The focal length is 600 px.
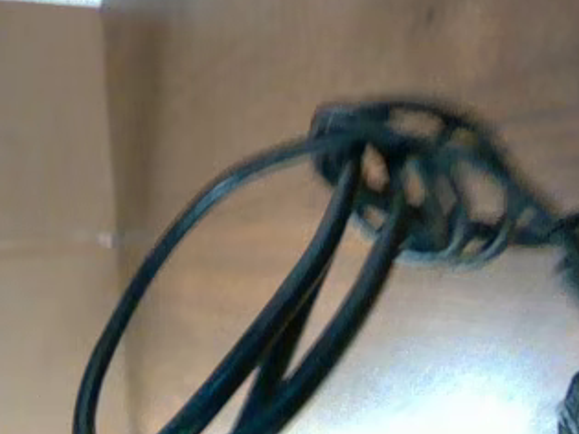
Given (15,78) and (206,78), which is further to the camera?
(15,78)

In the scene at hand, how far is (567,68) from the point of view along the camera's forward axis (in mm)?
257

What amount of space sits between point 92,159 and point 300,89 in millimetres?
651

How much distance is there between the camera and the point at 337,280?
42.3cm

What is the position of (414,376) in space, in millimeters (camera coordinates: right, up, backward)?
(74, -94, -360)

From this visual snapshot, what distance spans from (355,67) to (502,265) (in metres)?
0.164

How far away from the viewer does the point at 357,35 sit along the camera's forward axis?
1.258ft

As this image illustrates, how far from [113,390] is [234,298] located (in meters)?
0.515

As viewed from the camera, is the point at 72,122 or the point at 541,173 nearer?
the point at 541,173

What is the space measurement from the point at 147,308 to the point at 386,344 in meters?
0.550

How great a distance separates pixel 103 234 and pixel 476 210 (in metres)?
0.811

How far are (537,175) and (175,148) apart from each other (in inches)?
19.93

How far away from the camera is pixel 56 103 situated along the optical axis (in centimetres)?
98.1

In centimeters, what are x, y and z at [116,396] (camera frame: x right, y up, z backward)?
(-28.8, -29.8, -99.4)

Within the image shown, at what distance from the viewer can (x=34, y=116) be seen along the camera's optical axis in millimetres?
964

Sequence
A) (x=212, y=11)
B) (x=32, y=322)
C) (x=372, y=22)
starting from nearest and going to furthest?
(x=372, y=22) → (x=212, y=11) → (x=32, y=322)

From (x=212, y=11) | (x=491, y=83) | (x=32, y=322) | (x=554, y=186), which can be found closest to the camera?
(x=554, y=186)

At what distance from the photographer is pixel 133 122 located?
0.873m

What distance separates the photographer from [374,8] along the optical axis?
14.49 inches

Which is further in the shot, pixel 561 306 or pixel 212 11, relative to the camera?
pixel 212 11

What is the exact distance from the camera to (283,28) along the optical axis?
46.7 centimetres

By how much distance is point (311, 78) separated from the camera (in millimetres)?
436

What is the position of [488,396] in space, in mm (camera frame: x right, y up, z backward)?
(101, -91, -310)
